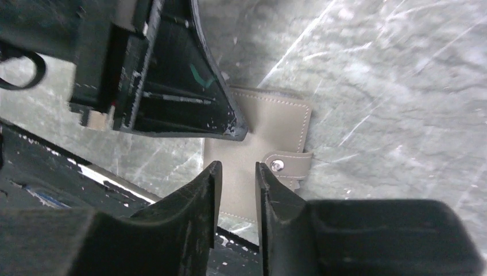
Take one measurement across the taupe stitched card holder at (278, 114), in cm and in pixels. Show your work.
True size ≈ 8.7 cm
Edges: (205, 150), (310, 161)
Size in the image = √((310 − 205)² + (161 − 150)²) = 106 px
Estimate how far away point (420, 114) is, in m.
0.175
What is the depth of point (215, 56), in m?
0.198
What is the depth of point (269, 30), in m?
0.184
